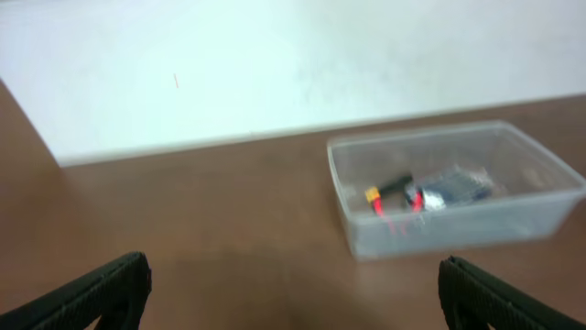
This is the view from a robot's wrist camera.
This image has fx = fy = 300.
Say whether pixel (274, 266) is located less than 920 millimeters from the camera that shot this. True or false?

True

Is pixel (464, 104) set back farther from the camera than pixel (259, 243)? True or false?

True

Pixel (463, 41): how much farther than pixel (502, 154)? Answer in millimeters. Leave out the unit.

151

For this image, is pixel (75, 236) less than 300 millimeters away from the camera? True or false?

False

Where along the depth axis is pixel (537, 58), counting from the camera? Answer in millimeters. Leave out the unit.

679

